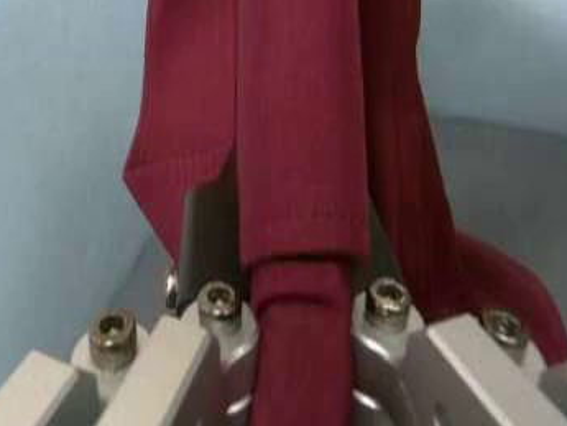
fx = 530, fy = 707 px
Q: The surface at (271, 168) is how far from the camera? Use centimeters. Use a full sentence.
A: The camera sees the surface at (271, 168) at a depth of 10.7 cm.
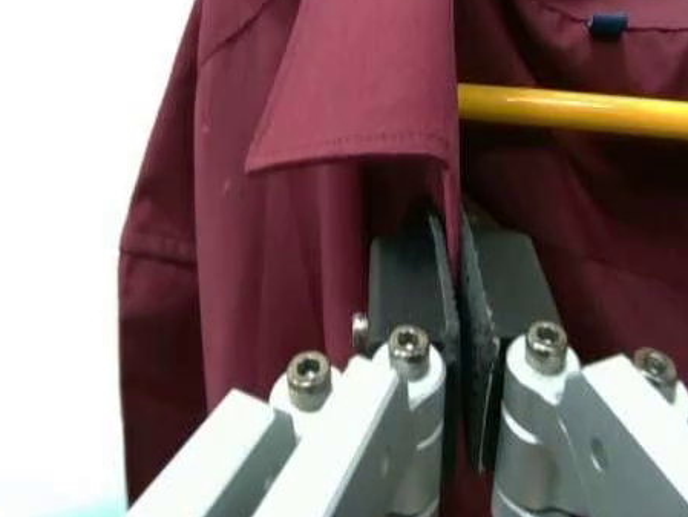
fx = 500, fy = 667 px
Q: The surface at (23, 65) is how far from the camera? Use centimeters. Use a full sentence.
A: The camera sees the surface at (23, 65) at a depth of 55.8 cm.
